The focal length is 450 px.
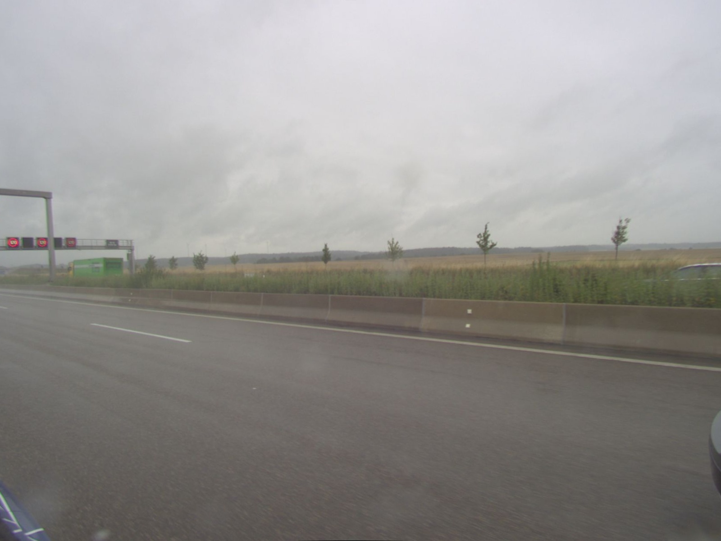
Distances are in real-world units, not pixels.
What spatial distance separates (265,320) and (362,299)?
4507mm

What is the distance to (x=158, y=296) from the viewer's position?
860 inches

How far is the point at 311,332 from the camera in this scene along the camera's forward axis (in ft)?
38.4

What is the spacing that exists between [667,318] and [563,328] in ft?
5.99

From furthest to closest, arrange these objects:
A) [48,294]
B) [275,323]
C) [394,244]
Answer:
1. [394,244]
2. [48,294]
3. [275,323]

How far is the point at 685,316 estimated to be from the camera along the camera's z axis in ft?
26.9

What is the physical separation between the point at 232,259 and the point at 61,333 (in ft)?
172

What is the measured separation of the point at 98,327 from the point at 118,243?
68615 mm

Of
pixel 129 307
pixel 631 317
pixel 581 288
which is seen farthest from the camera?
pixel 129 307

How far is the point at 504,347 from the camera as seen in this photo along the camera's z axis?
10.2 meters

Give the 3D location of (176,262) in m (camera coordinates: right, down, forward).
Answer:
(-32.19, -1.47, 78.21)

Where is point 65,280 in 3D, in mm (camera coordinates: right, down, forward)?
(-22858, 770, 34484)

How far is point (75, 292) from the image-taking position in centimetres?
3024

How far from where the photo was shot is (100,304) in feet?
87.4

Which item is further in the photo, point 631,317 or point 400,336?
point 400,336

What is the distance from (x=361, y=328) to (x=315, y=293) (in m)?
2.72

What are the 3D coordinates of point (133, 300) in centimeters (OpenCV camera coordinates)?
(-1220, 158, 2393)

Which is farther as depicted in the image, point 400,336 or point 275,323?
point 275,323

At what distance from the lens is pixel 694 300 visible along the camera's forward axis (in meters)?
8.48

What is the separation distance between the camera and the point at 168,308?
20914mm

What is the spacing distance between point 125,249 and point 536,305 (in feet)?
255

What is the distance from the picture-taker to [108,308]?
75.9 ft

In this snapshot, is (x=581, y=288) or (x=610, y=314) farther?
(x=581, y=288)
